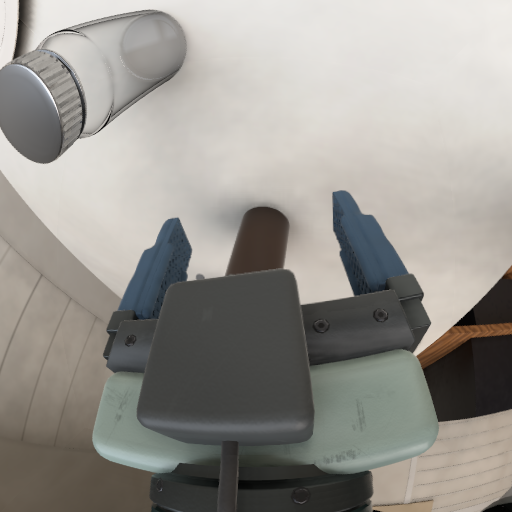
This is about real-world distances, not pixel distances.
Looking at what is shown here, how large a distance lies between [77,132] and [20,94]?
37 mm

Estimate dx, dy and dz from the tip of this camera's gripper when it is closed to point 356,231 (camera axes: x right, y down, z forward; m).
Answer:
(0.046, 0.010, -0.046)

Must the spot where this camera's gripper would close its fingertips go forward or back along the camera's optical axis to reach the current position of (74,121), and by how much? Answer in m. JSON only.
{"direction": "back", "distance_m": 0.074}

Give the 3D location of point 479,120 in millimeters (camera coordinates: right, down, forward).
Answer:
(188, -114, 132)

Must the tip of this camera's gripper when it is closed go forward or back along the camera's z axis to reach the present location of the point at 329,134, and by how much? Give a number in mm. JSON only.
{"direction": "forward", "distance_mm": 33}

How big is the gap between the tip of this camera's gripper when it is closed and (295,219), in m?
0.13

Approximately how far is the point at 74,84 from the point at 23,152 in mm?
53

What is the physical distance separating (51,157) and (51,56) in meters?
0.05

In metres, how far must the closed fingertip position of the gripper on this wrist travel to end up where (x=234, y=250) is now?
0.10

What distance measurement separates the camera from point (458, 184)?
18.8 cm

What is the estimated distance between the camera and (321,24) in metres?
0.12

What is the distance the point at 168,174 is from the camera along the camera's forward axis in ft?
0.85

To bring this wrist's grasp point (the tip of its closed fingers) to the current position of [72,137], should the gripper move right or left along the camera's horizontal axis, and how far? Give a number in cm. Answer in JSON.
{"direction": "left", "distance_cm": 8.8}

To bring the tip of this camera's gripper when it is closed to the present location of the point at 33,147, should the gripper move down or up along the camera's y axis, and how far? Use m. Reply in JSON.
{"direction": "up", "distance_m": 0.034}

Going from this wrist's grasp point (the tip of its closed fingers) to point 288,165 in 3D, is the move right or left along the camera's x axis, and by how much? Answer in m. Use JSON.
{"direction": "right", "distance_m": 0.030}

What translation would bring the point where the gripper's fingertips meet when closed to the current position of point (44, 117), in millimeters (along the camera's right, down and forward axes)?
(-93, -39, -86)

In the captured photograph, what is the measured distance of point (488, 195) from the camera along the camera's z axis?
0.600 feet

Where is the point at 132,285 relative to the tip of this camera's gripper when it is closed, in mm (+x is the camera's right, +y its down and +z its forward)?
(-59, 35, -47)

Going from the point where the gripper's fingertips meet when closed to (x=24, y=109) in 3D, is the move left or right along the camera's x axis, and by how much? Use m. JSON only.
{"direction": "left", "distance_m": 0.106}

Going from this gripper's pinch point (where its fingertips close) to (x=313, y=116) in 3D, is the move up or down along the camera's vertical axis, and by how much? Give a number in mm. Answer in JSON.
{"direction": "up", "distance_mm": 91}
